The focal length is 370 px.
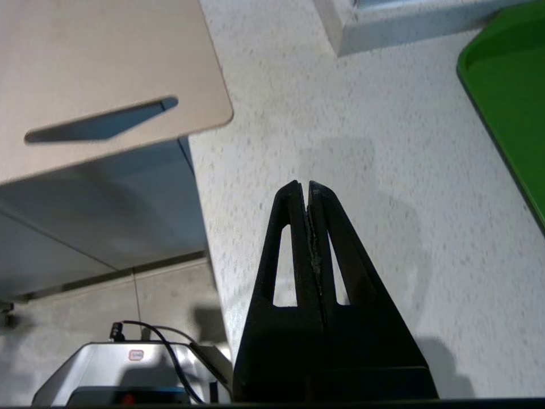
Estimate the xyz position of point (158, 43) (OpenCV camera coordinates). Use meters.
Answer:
(-0.125, -0.176, 0.397)

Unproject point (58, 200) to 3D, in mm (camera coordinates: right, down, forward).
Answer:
(-349, -7, 587)

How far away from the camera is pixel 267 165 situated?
34.7 cm

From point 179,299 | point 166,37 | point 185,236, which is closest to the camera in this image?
point 166,37

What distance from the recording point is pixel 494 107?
359mm

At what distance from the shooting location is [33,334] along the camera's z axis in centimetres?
106.4

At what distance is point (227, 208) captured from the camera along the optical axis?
33.2 cm

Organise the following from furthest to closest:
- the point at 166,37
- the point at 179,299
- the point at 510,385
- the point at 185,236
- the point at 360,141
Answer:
the point at 179,299
the point at 185,236
the point at 166,37
the point at 360,141
the point at 510,385

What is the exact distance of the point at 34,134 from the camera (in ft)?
1.188

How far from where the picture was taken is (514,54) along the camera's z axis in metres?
0.383

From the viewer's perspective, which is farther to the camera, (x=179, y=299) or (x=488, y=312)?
(x=179, y=299)

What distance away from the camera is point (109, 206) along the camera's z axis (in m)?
0.647

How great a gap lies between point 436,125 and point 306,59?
0.492 feet

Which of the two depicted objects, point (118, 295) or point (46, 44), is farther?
point (118, 295)

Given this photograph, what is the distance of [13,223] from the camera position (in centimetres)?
62.5

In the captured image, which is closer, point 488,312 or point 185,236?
point 488,312

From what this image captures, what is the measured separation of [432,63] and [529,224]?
187 millimetres

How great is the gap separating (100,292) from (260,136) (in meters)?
0.966

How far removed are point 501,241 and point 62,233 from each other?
0.732m

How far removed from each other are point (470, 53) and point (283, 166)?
229mm

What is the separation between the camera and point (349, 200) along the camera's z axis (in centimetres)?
33.3

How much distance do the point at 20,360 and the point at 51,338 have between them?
0.101 meters

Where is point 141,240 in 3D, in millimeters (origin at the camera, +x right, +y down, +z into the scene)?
(-306, 84, 845)
